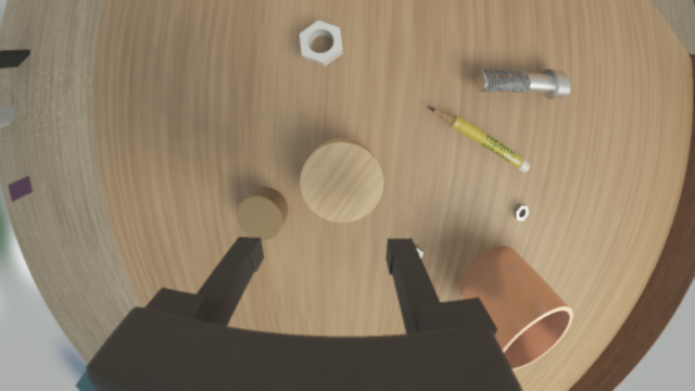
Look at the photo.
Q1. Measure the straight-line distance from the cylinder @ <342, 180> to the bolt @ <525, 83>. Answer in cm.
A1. 14.8cm.

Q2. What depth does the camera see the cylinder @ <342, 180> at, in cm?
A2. 15.5cm.

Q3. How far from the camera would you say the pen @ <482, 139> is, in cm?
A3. 16.1cm.

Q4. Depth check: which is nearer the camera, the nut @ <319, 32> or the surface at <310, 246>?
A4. The nut @ <319, 32>.

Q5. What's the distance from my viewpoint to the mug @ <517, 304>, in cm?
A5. 13.8cm.

